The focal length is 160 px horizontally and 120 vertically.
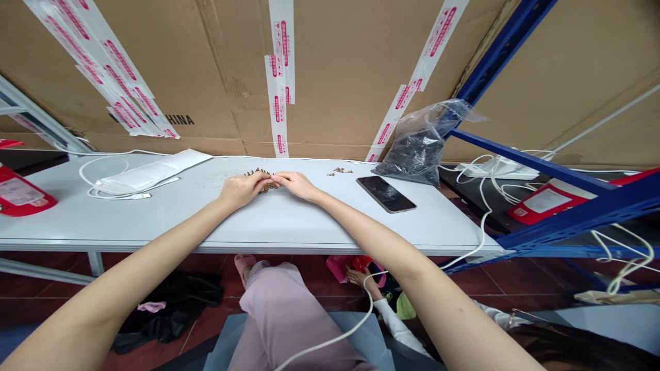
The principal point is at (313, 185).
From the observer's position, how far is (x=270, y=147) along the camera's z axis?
1.774 feet

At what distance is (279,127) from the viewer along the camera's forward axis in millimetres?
485

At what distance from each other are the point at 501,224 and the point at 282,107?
0.643 meters

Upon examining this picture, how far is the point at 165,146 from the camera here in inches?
20.58

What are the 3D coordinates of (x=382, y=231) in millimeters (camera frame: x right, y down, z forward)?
(111, 100, 261)

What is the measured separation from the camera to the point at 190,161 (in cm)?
49.6

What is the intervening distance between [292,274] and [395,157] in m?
0.532

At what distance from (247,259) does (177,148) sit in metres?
0.714

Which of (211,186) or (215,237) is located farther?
(211,186)

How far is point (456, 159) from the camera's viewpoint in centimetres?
60.0

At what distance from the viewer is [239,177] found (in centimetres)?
30.2

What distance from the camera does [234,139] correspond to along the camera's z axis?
526 mm

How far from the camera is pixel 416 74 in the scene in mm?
382

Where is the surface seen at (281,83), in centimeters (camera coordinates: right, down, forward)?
(-7.9, -32.8, 39.5)

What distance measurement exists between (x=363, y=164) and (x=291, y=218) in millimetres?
354

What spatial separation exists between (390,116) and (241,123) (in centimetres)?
43.6

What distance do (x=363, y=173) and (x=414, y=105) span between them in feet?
0.904

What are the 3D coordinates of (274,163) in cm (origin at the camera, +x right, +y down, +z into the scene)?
(-12.9, -9.2, 52.5)

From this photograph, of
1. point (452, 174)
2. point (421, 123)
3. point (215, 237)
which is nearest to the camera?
point (215, 237)

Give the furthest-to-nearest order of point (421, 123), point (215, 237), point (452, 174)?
point (452, 174) → point (421, 123) → point (215, 237)

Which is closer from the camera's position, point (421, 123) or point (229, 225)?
point (229, 225)

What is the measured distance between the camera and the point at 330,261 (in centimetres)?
88.4

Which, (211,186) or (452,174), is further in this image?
(452,174)
